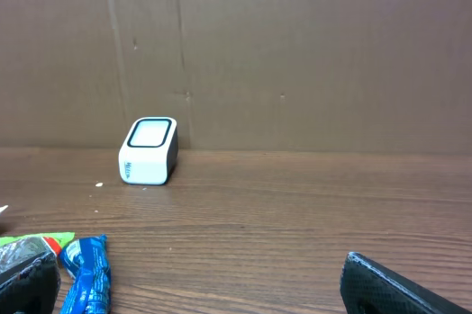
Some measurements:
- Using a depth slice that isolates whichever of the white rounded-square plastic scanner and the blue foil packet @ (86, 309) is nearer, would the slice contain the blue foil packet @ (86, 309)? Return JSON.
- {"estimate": "yes"}
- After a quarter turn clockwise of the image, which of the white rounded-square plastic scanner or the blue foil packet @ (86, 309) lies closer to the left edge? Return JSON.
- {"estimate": "the blue foil packet"}
